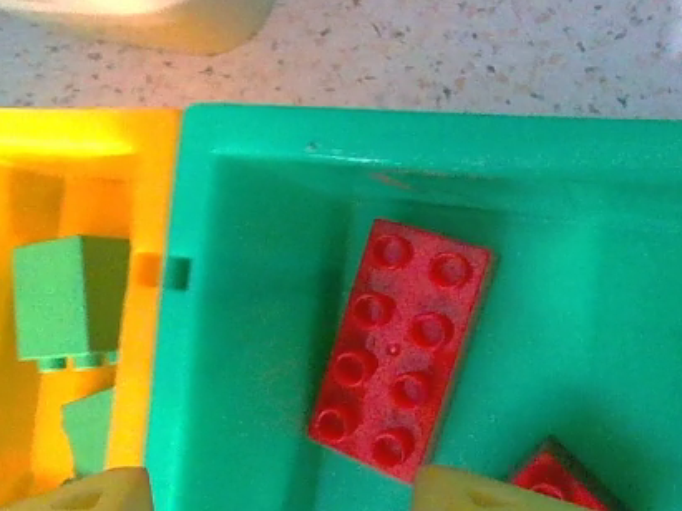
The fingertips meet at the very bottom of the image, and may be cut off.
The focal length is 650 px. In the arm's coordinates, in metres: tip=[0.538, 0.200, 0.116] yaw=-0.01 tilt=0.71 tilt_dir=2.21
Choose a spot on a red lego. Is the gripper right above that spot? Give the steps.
Red lego: at (418, 284)
Going straight down, the gripper lands at: (429, 416)
Gap right in the image ≈ -0.001 m
Gap up in the image ≈ 0.034 m
Image right, in the arm's axes = (cos(yaw), sin(yaw)) = (cos(-0.01), sin(-0.01)) = (1.000, -0.010)
Image up, in the arm's axes = (-sin(yaw), cos(yaw)) = (0.010, 1.000)
Move = gap right * image right + gap up * image up = -0.001 * (1.000, -0.010) + 0.034 * (0.010, 1.000) = (-0.001, 0.034) m
New position = tip + move = (0.538, 0.200) + (-0.001, 0.034) = (0.537, 0.234) m
Length of the move = sqrt((-0.001)^2 + 0.034^2) = 0.034 m
Lined up (within 0.02 m)? 0.034 >= 0.02, so no
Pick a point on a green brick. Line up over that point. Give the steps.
Green brick: at (67, 277)
Going straight down, the gripper lands at: (429, 416)
Gap right in the image ≈ -0.112 m
Gap up in the image ≈ 0.038 m
Image right, in the arm's axes = (cos(yaw), sin(yaw)) = (cos(-0.01), sin(-0.01)) = (1.000, -0.010)
Image up, in the arm's axes = (-sin(yaw), cos(yaw)) = (0.010, 1.000)
Move = gap right * image right + gap up * image up = -0.112 * (1.000, -0.010) + 0.038 * (0.010, 1.000) = (-0.112, 0.039) m
New position = tip + move = (0.538, 0.200) + (-0.112, 0.039) = (0.426, 0.239) m
Length of the move = sqrt((-0.112)^2 + 0.039^2) = 0.119 m
Lined up to begin with (within 0.02 m)? 0.119 >= 0.02, so no
